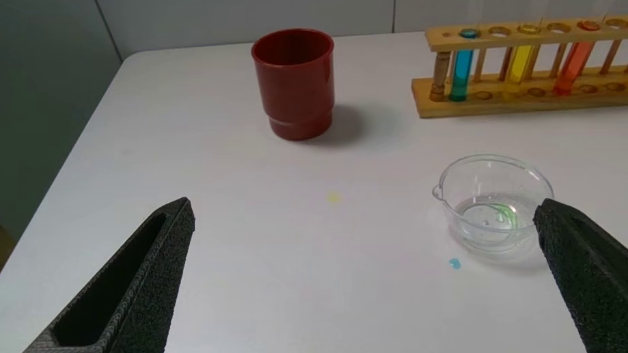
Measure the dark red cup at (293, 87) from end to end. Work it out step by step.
Physical size ≈ 11.3 cm
Opposite edges: (292, 29), (294, 139)
Apparent size = √((294 − 292)² + (139 − 29)²) = 110 px
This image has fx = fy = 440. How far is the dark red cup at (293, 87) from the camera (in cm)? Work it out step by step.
Depth = focal length × physical size / apparent size = 440 × 11.3 / 110 = 45.2 cm
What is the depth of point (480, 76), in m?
0.52
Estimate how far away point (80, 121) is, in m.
0.75
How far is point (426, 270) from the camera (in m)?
0.35
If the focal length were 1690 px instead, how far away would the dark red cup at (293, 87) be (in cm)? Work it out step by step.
Depth = focal length × physical size / apparent size = 1690 × 11.3 / 110 = 173.6 cm
